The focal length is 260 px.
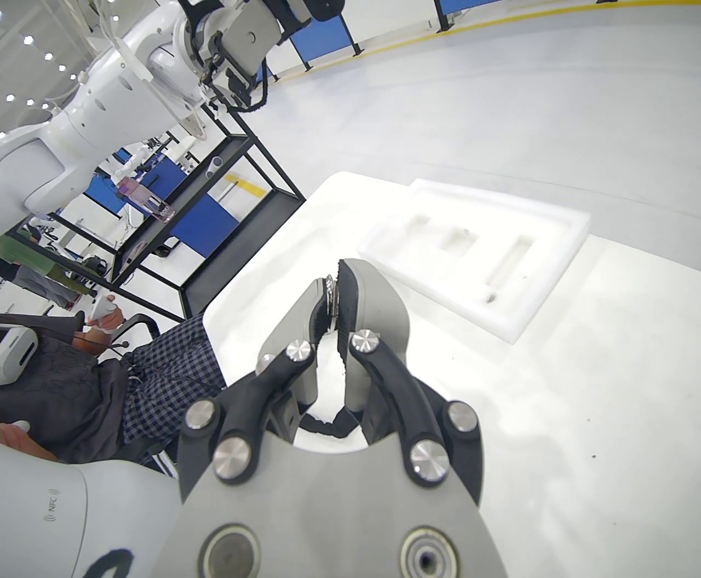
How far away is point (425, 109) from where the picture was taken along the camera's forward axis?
5.999ft

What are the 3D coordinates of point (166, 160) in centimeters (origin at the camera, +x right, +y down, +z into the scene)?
(-112.1, -76.0, 163.6)

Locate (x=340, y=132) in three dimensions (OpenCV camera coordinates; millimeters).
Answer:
(-7, -1322, 2324)

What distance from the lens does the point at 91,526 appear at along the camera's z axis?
0.875 feet

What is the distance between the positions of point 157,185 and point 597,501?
2208mm

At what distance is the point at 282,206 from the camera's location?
1320 mm

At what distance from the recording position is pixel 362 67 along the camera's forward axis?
299.8 centimetres

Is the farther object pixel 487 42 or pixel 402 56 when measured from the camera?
pixel 402 56

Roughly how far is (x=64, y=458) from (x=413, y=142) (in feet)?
6.93

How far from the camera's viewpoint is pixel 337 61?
12.054 feet

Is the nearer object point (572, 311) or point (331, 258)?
point (572, 311)

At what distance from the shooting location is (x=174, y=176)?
1688 millimetres

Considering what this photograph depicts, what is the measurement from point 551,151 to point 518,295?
125.2cm

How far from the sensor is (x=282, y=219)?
1.25 m

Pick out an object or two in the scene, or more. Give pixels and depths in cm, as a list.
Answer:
- tray (538, 256): 34.5 cm

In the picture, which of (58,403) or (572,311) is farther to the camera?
(58,403)

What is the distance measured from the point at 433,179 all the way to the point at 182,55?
1368 mm

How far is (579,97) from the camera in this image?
1.20 metres
